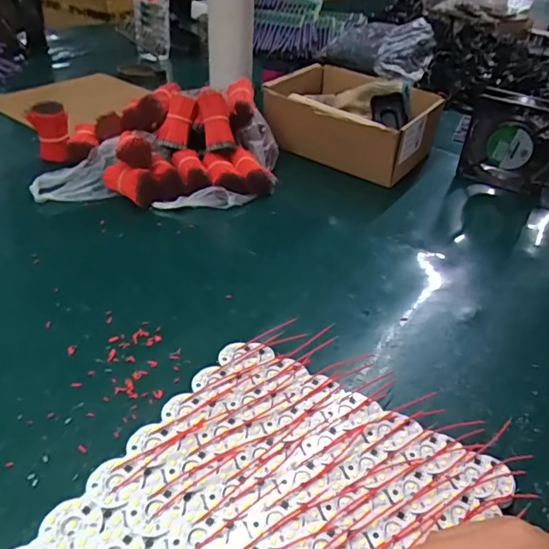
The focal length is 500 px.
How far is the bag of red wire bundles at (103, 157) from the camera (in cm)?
63.4
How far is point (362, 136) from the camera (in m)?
0.68
